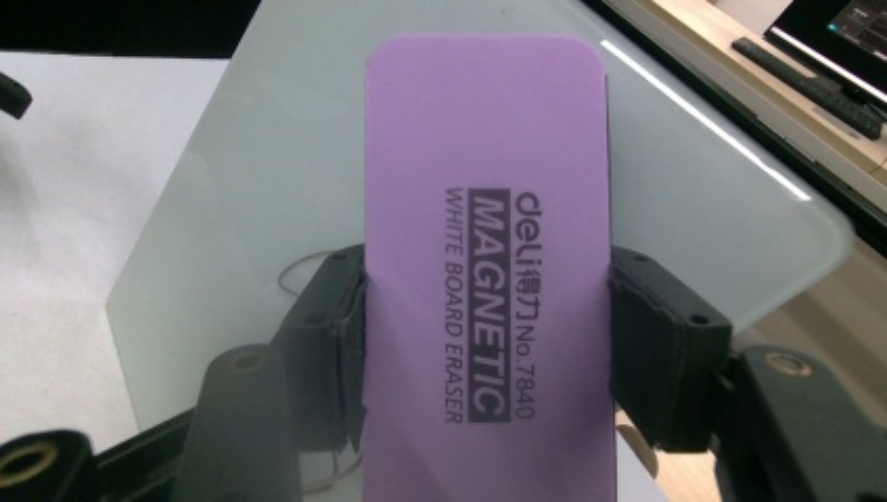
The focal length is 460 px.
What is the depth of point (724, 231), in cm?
11.3
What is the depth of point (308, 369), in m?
0.07
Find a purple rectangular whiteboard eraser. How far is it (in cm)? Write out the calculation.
Pixel: (488, 427)
Edges: (367, 268), (607, 268)
Size in pixels = 607 − 367 = 240 px
True size ≈ 4.7 cm
Depth = focal length × true size ÷ size in pixels = 460 × 4.7 ÷ 240 = 9.0 cm
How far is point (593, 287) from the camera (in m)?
0.09
